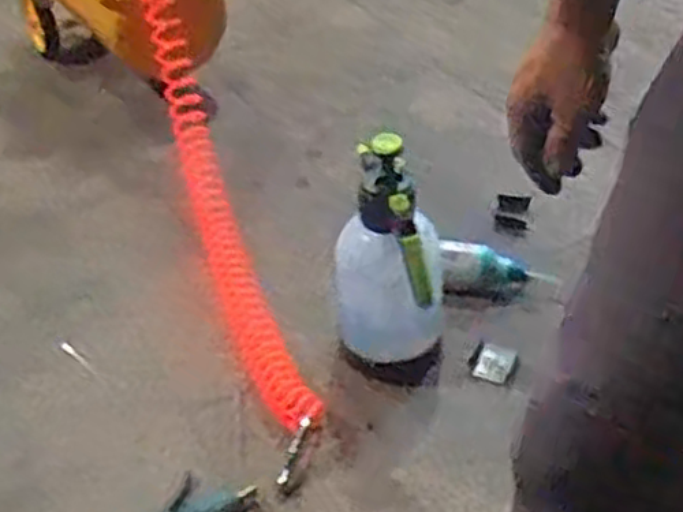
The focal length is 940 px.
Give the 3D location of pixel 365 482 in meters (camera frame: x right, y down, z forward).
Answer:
(0.029, 0.274, 1.138)

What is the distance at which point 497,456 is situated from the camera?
116.3 centimetres

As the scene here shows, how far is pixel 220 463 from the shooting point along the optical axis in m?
1.150

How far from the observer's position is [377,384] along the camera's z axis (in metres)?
1.252

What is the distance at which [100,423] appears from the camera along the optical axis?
1.239 metres

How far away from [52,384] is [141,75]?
2.803 ft

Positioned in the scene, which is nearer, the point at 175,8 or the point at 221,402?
the point at 221,402

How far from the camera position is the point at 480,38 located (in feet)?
7.378

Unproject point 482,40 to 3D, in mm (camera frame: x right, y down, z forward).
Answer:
(341, -520, 2245)

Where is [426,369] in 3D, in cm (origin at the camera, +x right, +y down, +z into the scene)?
(11.5, 15.2, 125.8)

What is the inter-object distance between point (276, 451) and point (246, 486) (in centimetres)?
5.6

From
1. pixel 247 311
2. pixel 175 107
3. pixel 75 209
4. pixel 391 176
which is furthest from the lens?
pixel 75 209

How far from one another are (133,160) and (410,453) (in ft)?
2.906

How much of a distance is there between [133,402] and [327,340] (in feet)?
0.900

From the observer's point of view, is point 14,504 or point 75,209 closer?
point 14,504

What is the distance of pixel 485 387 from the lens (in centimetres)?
123.5

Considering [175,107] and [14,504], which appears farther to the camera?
[175,107]

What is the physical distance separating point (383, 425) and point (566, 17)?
2.345 feet

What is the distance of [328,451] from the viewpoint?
3.835 feet

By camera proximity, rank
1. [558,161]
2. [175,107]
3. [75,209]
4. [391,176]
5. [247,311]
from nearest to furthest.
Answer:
1. [558,161]
2. [391,176]
3. [247,311]
4. [175,107]
5. [75,209]

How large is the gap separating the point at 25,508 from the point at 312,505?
354 mm

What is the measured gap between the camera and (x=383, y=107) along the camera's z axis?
2.110 m

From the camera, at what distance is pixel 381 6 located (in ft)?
7.414
